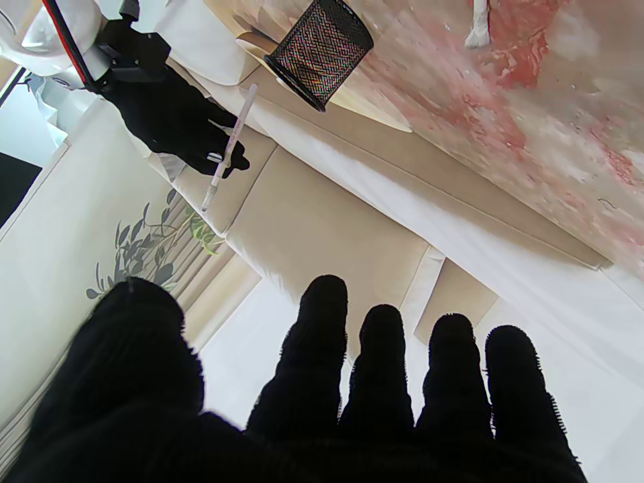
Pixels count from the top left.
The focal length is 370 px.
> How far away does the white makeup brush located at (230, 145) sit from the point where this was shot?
About 48.0 centimeters from the camera.
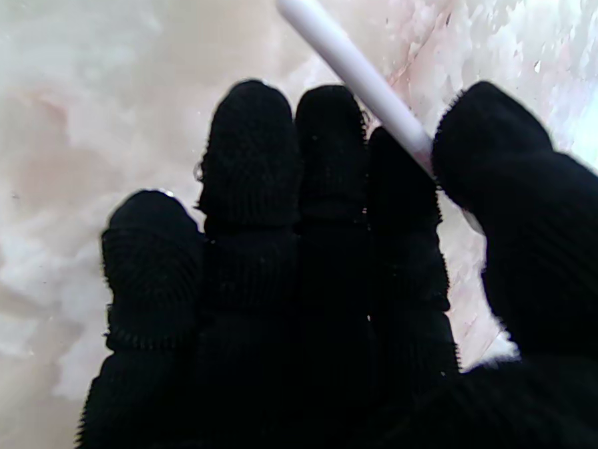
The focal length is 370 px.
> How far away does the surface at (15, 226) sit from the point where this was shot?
About 12.4 centimeters from the camera.
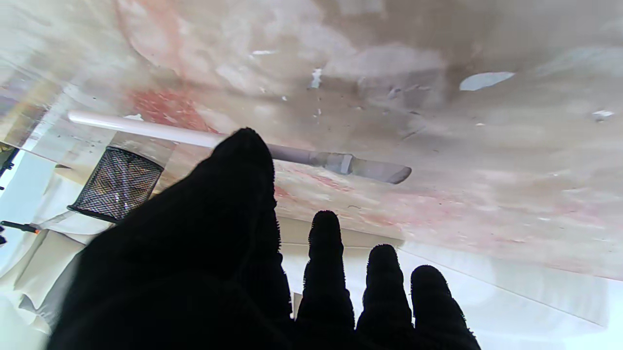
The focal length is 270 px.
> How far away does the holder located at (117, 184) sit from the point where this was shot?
About 38.8 centimeters from the camera.
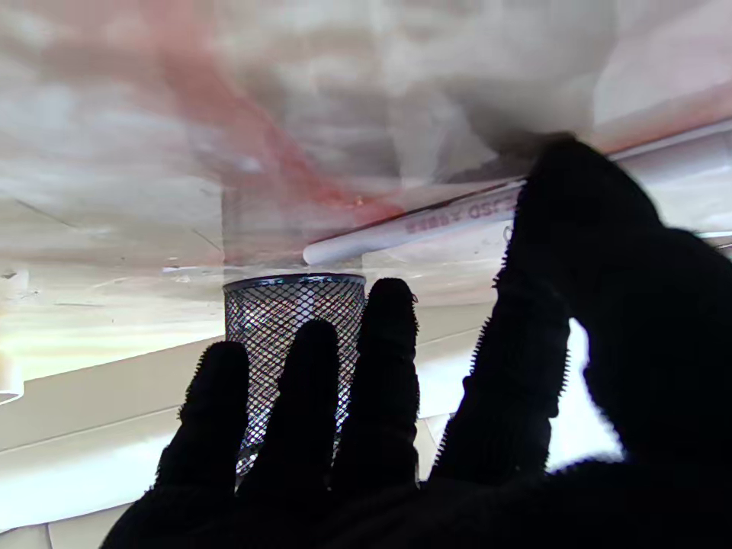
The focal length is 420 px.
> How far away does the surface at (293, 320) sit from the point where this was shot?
About 20.8 centimeters from the camera.
